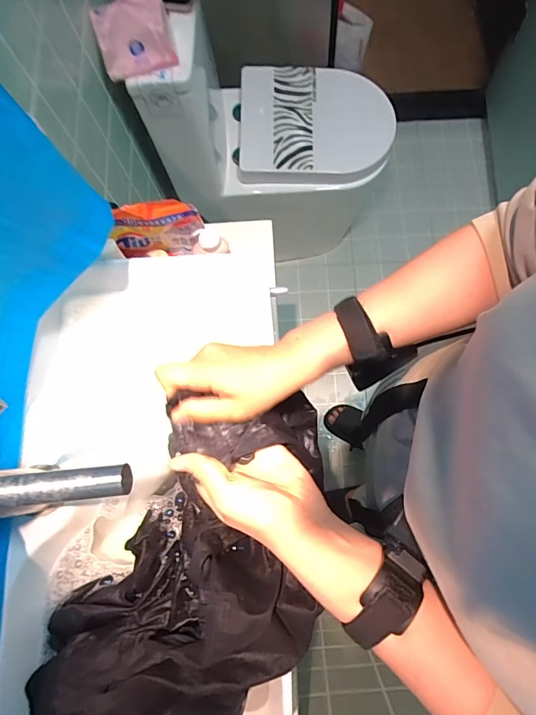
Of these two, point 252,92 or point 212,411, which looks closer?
point 212,411

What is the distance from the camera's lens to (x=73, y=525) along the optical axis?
47.1cm

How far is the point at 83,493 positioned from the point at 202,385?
12.8cm

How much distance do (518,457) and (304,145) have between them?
3.680 ft

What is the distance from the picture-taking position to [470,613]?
19.5 centimetres

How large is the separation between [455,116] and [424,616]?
6.290 ft

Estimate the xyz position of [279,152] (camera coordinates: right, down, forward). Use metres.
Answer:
(0.039, -0.544, 1.115)

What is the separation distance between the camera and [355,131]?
130.2 centimetres

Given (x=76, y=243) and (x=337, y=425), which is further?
(x=337, y=425)

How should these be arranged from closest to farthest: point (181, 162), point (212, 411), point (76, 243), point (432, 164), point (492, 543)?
point (492, 543)
point (212, 411)
point (76, 243)
point (181, 162)
point (432, 164)

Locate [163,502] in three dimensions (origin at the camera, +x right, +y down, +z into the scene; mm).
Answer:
(-122, 174, 484)

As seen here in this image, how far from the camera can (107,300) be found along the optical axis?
22.19 inches

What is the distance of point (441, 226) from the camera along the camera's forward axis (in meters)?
1.539

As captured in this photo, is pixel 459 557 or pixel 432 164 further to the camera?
pixel 432 164

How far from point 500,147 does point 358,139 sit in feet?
2.525

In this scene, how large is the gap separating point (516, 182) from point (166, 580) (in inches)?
74.55

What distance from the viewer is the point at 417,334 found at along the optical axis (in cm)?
34.3

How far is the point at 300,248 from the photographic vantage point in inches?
62.64

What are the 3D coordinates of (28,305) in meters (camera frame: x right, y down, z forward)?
(-0.250, -0.053, 0.457)

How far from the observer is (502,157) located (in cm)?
164.6

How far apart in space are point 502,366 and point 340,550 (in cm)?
17.1

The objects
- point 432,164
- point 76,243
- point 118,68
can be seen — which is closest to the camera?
point 76,243

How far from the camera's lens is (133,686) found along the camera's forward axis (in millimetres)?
356
